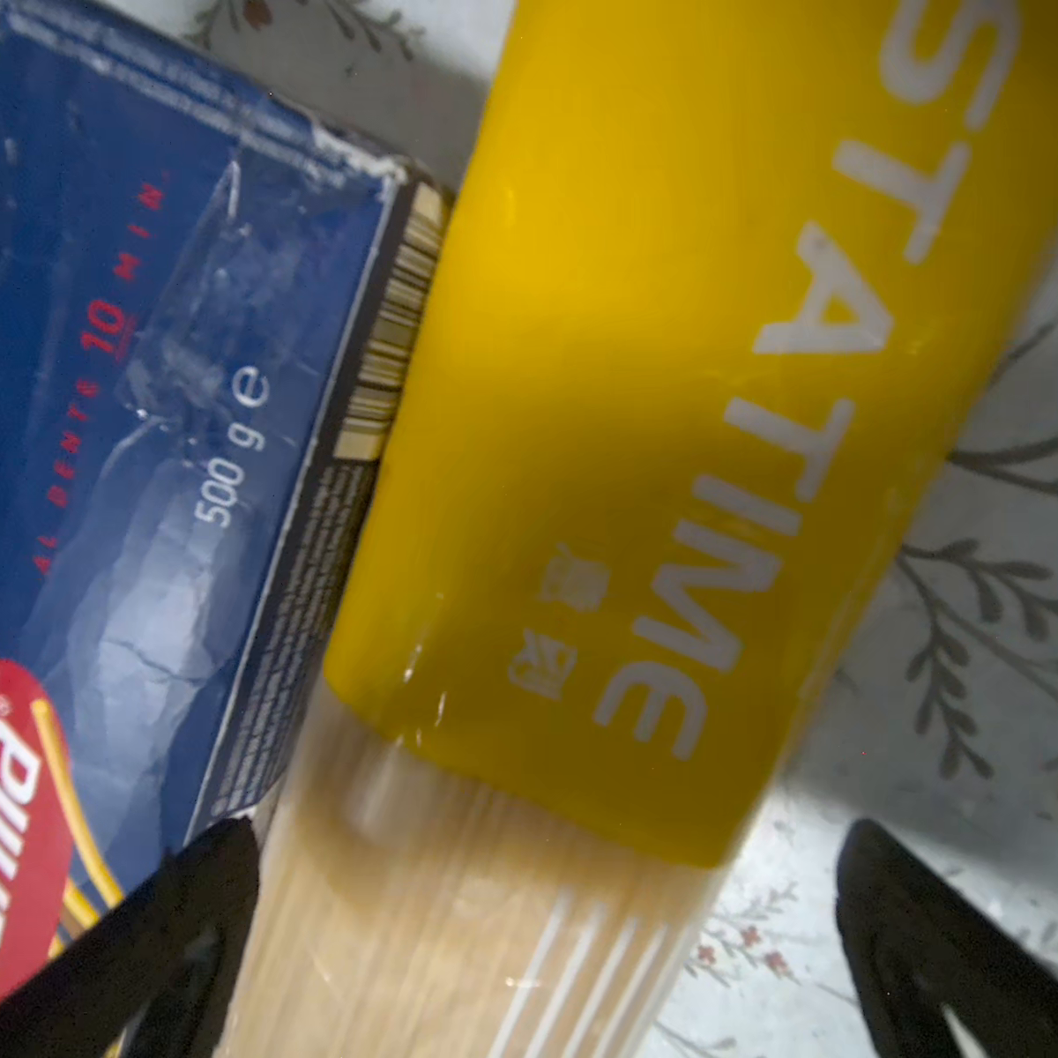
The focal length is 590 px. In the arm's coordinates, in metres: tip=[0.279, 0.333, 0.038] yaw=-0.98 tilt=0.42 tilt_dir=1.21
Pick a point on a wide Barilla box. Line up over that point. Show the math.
Wide Barilla box: pixel (198, 262)
Where the gripper would land: (540, 853)
Offset right in the picture ≈ -0.045 m
Offset up in the picture ≈ 0.083 m
Picture right, in the arm's axes = (cos(yaw), sin(yaw)) = (cos(-0.98), sin(-0.98)) = (0.557, -0.830)
Picture up, in the arm's axes = (-sin(yaw), cos(yaw)) = (0.830, 0.557)
Move = offset right × picture right + offset up × picture up = -0.045 × (0.557, -0.830) + 0.083 × (0.830, 0.557) = (0.044, 0.084) m
Goal = tip + move = (0.279, 0.333) + (0.044, 0.084) = (0.323, 0.417) m
Length of the move = √(0.044² + 0.084²) = 0.095 m
Already lined up (within 0.02 m)? 0.095 ≥ 0.02, so no
